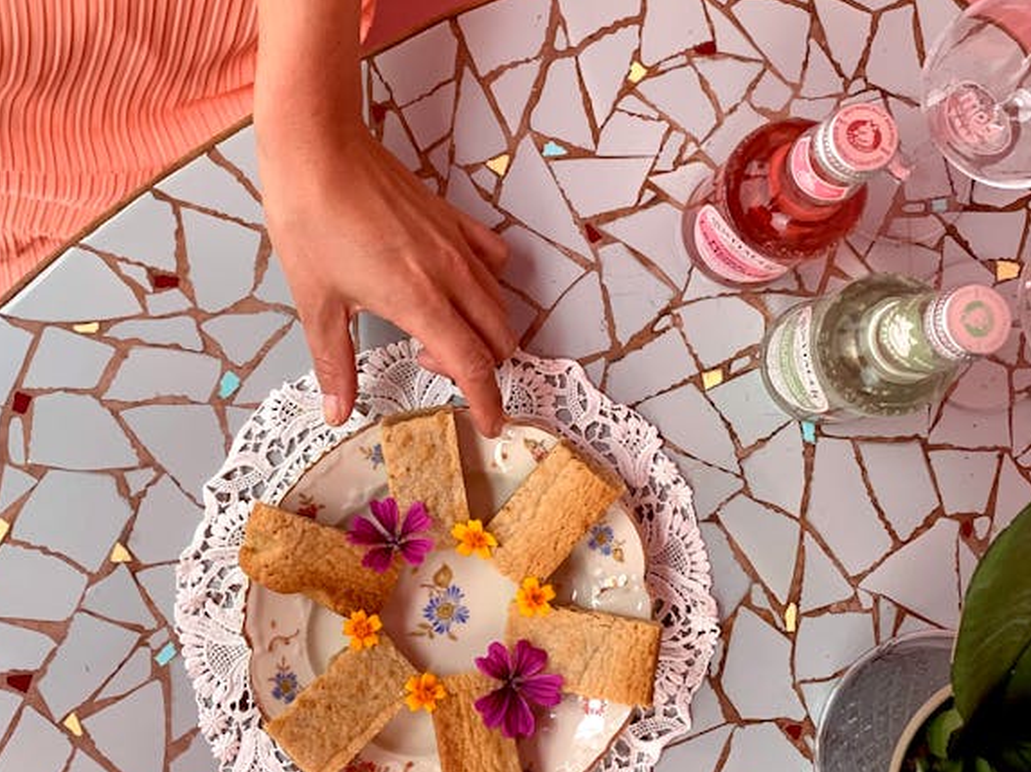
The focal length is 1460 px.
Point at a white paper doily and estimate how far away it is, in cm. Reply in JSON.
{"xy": [231, 650], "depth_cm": 66.1}
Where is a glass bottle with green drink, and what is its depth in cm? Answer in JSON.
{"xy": [878, 346], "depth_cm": 63.3}
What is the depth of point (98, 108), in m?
0.829
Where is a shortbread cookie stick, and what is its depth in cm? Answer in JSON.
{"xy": [475, 762], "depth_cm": 63.4}
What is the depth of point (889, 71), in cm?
73.3
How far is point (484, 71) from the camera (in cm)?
72.7
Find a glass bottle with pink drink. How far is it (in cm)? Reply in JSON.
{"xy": [788, 193], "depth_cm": 65.9}
